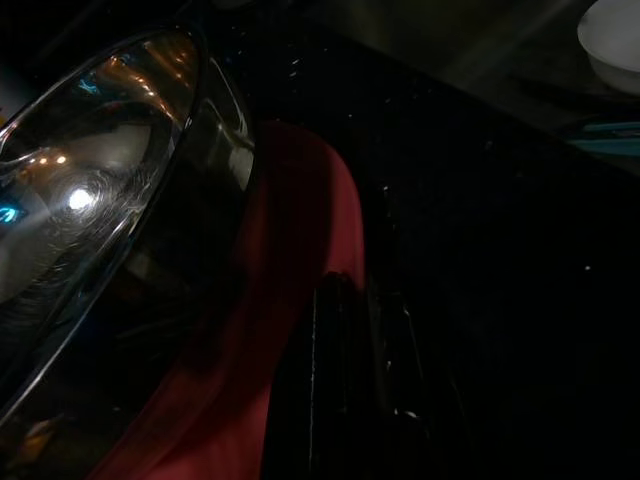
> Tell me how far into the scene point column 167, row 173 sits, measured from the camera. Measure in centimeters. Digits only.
8.4
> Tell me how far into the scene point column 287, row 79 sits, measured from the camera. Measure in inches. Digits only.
9.1
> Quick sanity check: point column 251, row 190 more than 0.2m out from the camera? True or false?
false
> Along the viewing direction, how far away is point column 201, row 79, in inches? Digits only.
3.9
